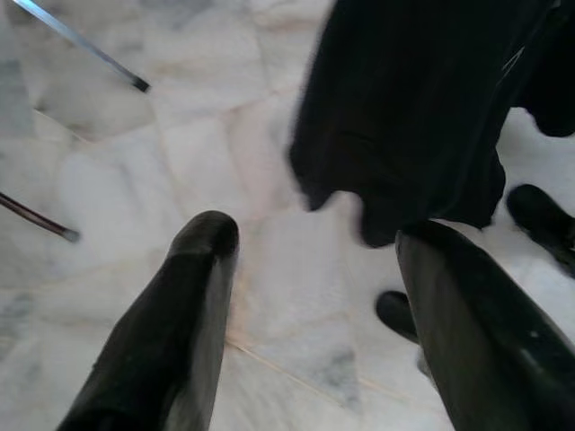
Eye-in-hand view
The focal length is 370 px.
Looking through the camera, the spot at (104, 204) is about 83.0 centimetres away.
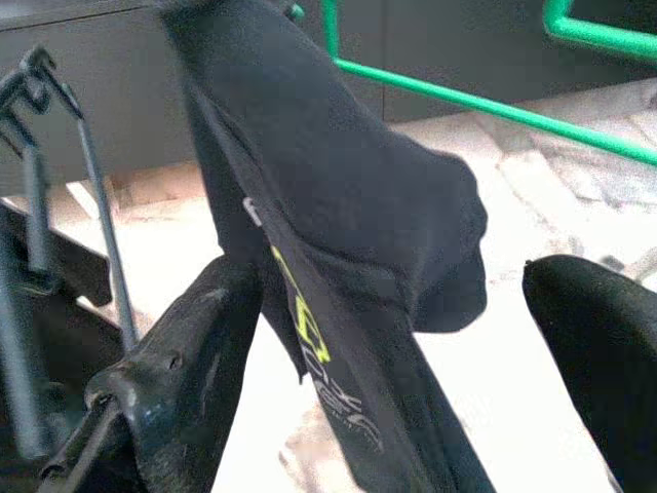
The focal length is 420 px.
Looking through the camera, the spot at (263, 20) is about 10.7 centimetres away.
